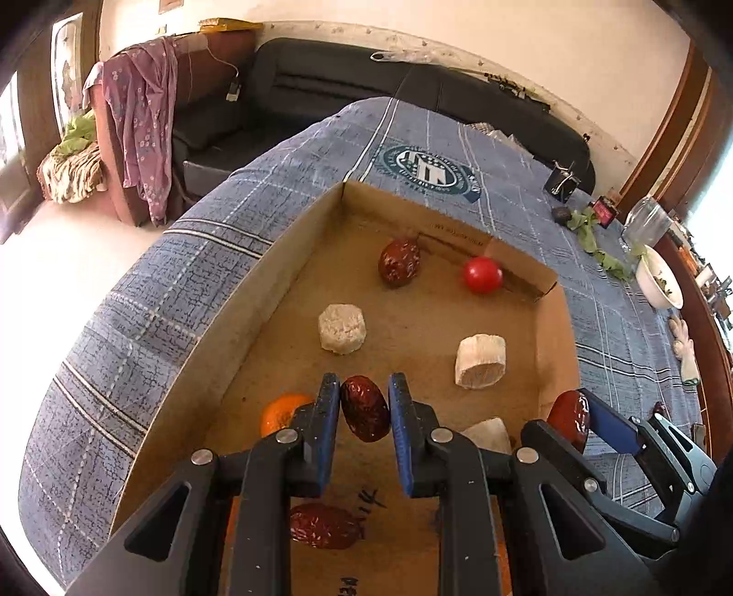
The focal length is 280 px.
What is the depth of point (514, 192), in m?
0.367
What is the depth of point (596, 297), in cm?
26.7
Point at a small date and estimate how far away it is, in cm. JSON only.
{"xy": [365, 415], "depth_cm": 10.6}
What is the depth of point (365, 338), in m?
0.167
